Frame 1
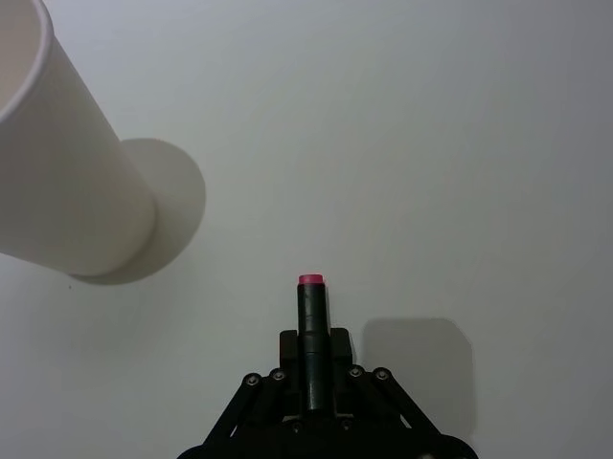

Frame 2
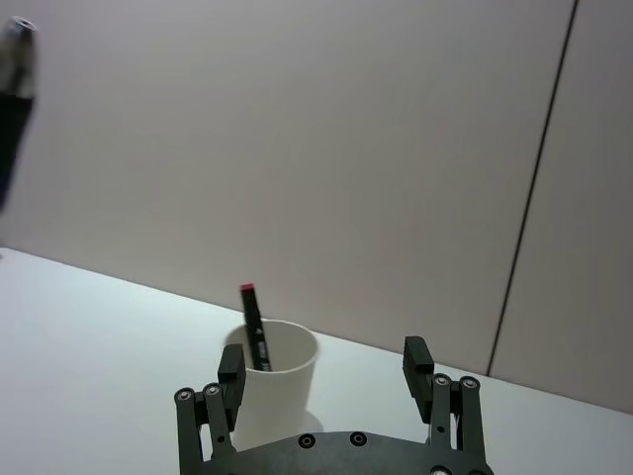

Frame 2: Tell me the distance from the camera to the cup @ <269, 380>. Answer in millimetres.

313 millimeters

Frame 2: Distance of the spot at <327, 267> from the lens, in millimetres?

562 millimeters

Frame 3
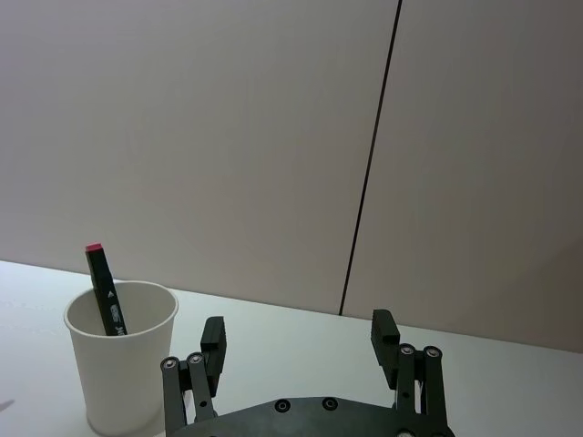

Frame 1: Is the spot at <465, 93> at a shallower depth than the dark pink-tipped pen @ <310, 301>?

no

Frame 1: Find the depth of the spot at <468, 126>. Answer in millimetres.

222 millimeters

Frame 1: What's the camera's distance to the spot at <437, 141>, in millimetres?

220 millimeters

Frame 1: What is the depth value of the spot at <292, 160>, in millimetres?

221 millimeters

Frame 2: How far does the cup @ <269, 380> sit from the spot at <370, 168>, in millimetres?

300 millimeters

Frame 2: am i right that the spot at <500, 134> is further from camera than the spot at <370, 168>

no

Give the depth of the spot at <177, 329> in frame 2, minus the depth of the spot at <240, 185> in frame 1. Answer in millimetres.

355 millimeters

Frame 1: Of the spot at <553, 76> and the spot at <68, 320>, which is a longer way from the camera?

the spot at <553, 76>

